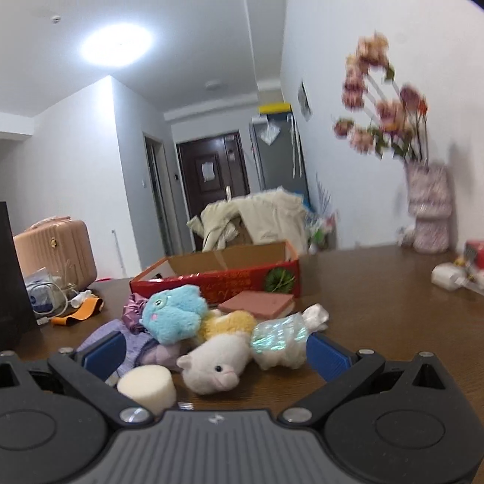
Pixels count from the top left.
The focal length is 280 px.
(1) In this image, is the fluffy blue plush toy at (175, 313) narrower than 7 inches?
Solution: yep
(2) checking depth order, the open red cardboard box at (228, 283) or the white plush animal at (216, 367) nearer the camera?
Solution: The white plush animal, by the look of it.
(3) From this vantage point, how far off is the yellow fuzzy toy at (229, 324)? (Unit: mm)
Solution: 309 millimetres or so.
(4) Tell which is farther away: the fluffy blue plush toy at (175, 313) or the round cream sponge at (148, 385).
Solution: I'd go with the fluffy blue plush toy.
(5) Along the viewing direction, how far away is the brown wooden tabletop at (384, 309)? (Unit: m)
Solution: 0.367 metres.
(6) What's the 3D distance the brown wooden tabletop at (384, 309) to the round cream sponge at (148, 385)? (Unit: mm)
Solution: It's about 347 millimetres.
